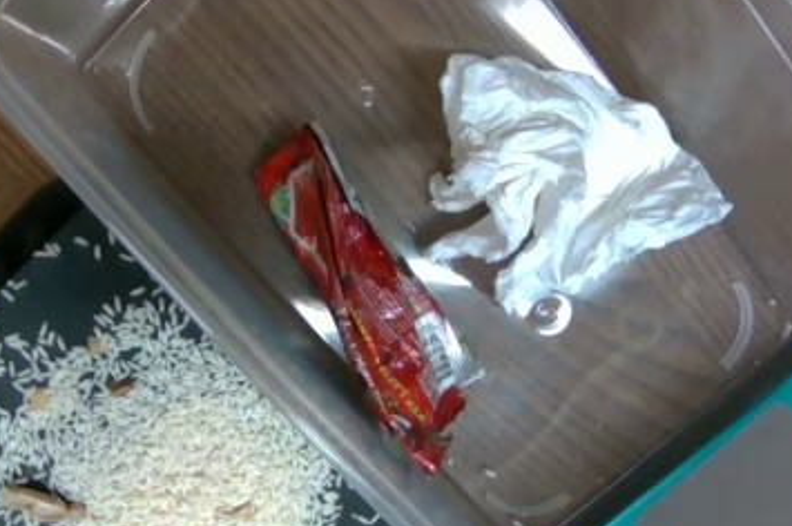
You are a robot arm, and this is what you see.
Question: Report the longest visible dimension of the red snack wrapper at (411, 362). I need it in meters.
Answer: ~0.129 meters.

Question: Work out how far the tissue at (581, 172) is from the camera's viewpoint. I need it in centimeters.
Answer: ~24.4 centimeters.

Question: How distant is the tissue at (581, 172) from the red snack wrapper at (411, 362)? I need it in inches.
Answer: ~3.7 inches.

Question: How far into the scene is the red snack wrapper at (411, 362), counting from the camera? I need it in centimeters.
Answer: ~28.5 centimeters.

